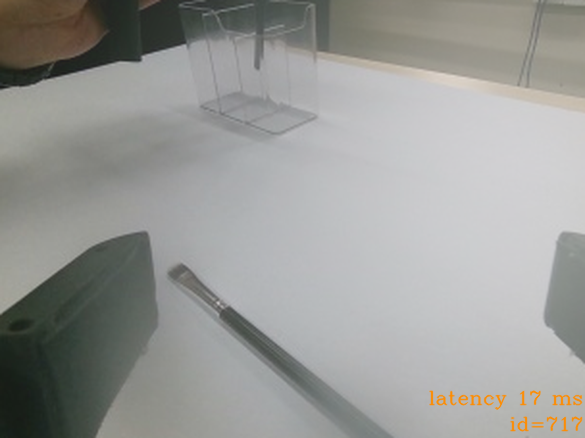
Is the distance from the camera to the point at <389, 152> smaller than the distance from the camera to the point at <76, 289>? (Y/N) N
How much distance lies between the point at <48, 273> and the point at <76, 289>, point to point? 212 millimetres
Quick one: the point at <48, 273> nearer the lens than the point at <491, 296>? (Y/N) N
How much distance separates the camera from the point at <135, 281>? 82 millimetres
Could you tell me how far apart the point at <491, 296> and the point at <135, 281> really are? 179 millimetres
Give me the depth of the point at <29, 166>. 369 millimetres
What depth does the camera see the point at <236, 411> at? 167 millimetres
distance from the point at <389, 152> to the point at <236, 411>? 237 millimetres
